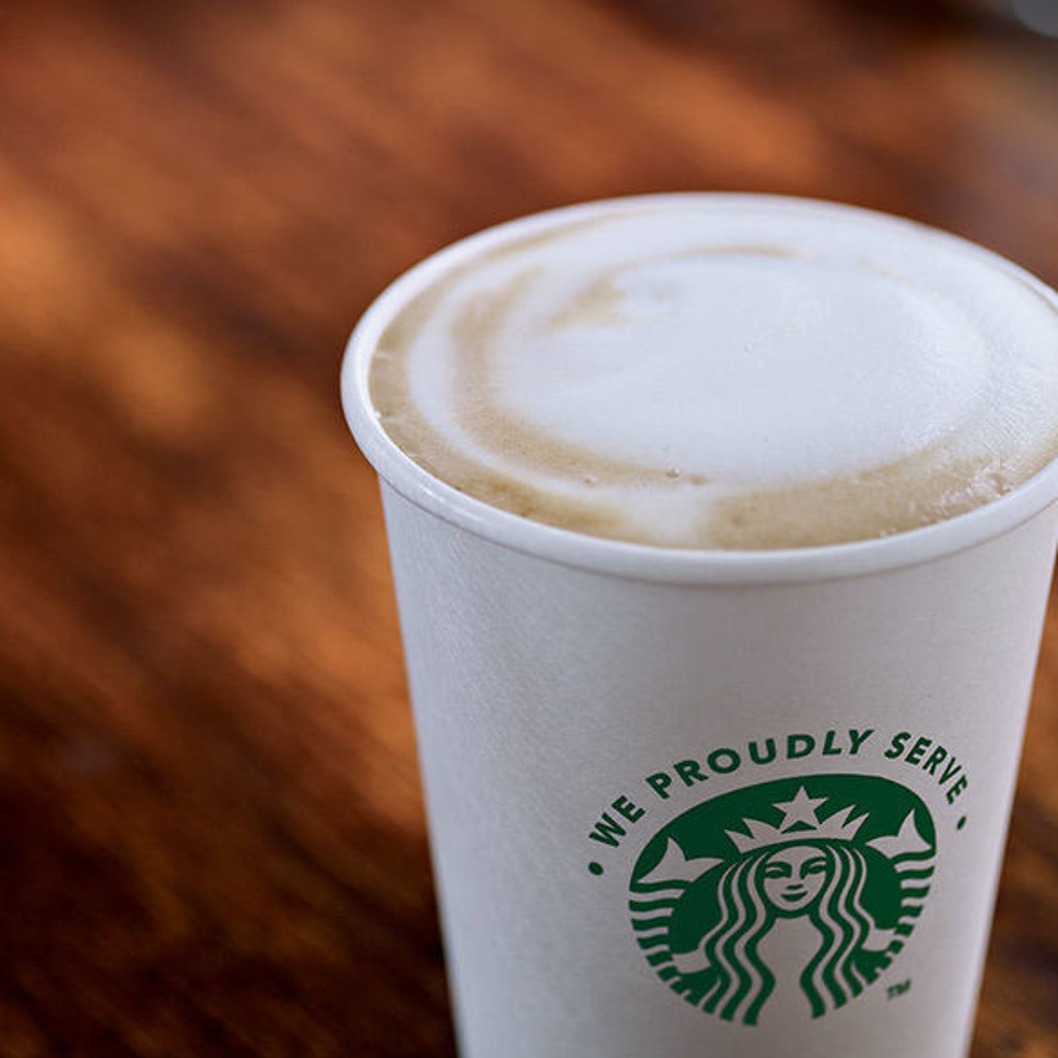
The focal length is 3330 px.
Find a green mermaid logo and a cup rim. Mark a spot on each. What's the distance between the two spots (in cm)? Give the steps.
Green mermaid logo: at (785, 892), depth ~ 40.3 cm
Cup rim: at (711, 560), depth ~ 37.3 cm
Gap in the image plane ~ 4.2 cm
Depth gap = 40.3 - 37.3 = 3.0 cm
Straight-line distance = sqrt(gap in the image plane**2 + depth gap**2) = sqrt(4.2**2 + 3.0**2) = 5.2 cm
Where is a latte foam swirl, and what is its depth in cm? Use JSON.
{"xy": [729, 372], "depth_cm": 39.8}
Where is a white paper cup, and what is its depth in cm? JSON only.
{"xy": [676, 939], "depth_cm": 40.9}
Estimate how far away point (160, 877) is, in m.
0.523
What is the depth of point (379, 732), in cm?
55.4
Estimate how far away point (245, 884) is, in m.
0.522
